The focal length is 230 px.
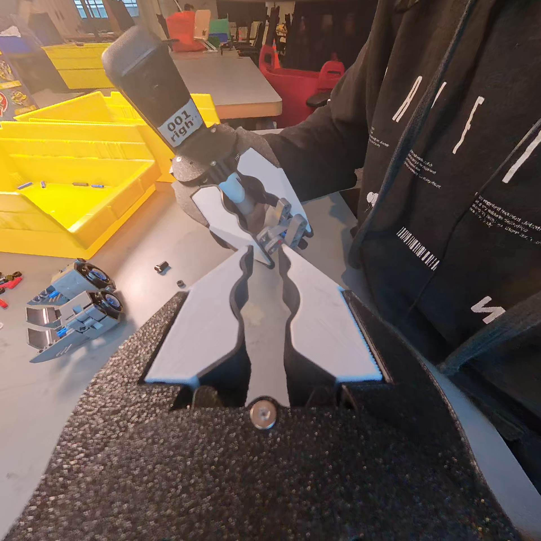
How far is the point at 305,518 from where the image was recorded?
0.038 meters

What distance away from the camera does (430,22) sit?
0.186 m

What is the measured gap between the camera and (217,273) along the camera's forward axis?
10.6 centimetres

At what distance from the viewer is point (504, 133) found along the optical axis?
0.135 metres

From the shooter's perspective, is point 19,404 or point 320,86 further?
point 320,86

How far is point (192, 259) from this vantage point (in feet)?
0.977

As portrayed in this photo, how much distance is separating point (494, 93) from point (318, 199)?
0.257 m

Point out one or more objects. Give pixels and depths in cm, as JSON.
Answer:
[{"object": "assembly", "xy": [281, 228], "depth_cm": 16.5}]

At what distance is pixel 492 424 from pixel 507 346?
81mm

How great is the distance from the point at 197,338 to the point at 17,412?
229 millimetres

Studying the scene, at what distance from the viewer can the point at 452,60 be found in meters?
0.160

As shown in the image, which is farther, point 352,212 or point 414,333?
point 352,212

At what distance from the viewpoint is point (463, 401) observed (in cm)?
18.1

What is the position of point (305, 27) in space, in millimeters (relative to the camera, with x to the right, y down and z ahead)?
(158, -1116, 1041)

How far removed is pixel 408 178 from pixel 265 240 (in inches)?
5.52

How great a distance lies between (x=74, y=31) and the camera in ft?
10.035

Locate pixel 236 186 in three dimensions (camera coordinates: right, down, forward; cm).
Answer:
(-3.4, -8.4, 22.7)

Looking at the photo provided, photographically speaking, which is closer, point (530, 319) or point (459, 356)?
point (530, 319)
